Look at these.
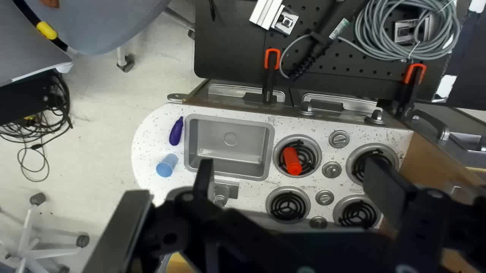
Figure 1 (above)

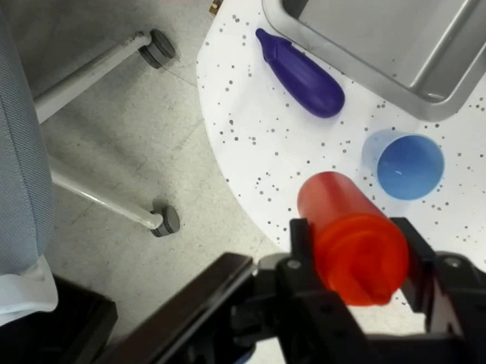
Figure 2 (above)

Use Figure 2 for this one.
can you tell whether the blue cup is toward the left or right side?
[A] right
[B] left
A
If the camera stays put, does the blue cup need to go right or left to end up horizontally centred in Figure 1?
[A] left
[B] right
B
